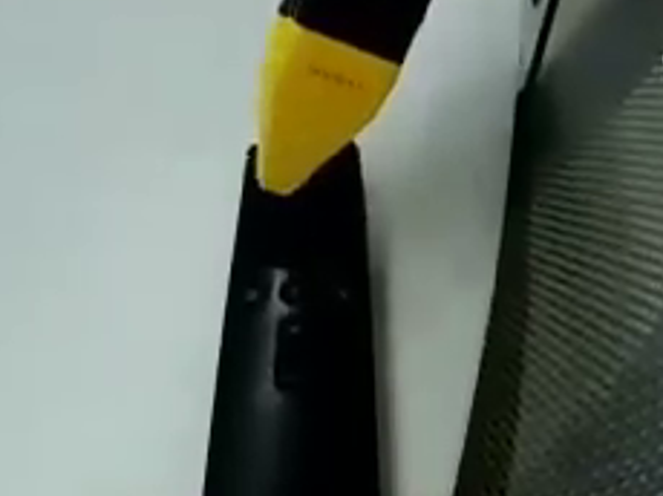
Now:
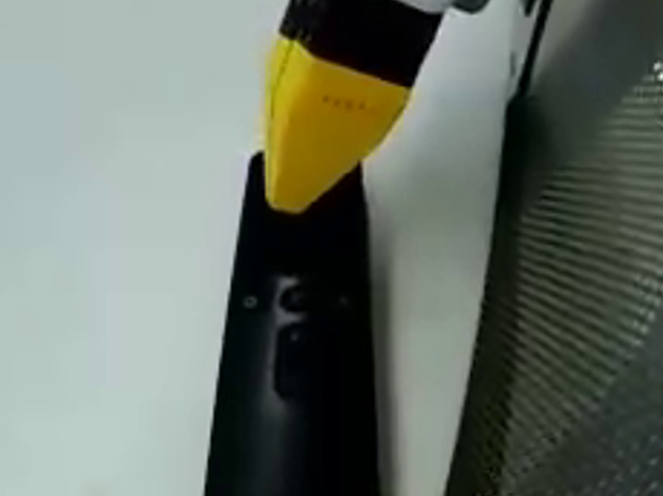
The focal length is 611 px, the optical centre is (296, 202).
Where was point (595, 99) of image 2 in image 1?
[604, 91]
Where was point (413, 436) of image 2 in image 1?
[414, 433]
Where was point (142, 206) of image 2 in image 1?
[155, 193]
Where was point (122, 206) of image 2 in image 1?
[135, 193]
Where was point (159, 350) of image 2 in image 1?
[173, 336]
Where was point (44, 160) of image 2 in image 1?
[56, 147]
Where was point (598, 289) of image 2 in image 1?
[606, 279]
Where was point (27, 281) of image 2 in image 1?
[40, 267]
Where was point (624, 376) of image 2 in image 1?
[632, 363]
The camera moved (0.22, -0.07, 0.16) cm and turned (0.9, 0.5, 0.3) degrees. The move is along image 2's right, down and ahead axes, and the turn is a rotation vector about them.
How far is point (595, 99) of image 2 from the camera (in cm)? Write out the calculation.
In image 1: (604, 91)
Lens distortion: too large to triangulate
Estimated depth ≈ 19.2 cm
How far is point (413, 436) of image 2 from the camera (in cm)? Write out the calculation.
In image 1: (414, 433)
Lens distortion: too large to triangulate
Estimated depth ≈ 14.0 cm
